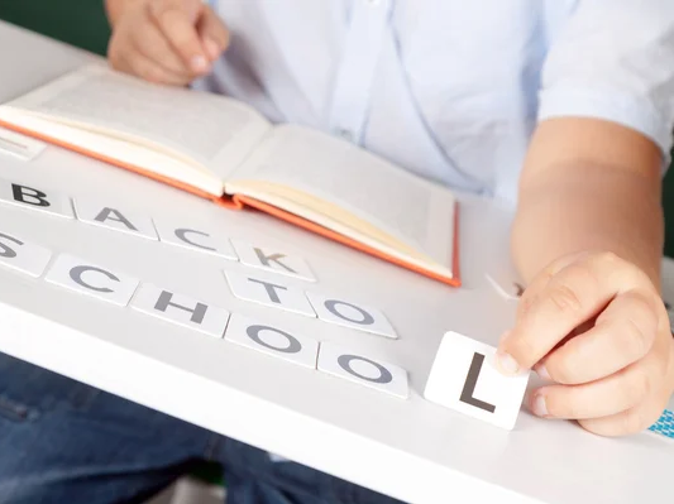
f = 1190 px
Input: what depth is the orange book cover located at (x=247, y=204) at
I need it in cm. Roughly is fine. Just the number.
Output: 59
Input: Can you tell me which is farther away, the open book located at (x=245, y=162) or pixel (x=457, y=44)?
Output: pixel (x=457, y=44)
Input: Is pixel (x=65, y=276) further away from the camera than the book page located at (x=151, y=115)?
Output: no
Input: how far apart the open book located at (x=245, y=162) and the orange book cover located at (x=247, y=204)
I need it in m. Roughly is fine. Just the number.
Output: 0.03
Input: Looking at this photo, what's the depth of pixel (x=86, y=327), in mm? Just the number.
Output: 454
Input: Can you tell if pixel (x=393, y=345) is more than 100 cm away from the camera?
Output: no
